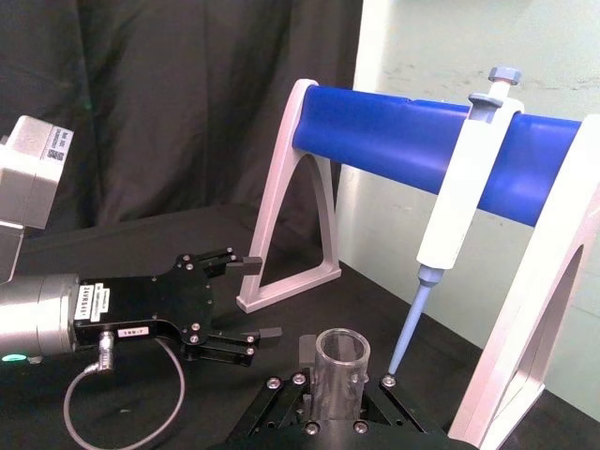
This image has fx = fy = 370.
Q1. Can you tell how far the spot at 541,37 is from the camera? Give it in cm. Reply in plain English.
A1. The estimated depth of the spot at 541,37 from the camera is 56.0 cm.

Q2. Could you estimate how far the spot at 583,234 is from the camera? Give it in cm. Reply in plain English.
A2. The picture puts the spot at 583,234 at a depth of 23.5 cm.

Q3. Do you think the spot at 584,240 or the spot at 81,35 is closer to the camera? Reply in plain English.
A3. Checking the spot at 584,240 against the spot at 81,35, the one with less depth is the spot at 584,240.

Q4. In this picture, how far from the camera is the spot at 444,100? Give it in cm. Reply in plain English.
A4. The depth of the spot at 444,100 is 71.1 cm.

